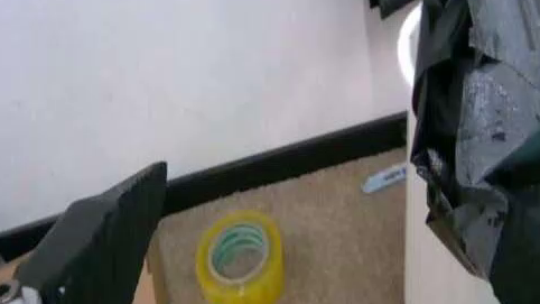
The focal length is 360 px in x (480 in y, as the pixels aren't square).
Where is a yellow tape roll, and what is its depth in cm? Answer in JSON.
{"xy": [247, 296], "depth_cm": 47.1}
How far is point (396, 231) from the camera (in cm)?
54.5
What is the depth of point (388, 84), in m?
0.591
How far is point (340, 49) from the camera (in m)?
0.546
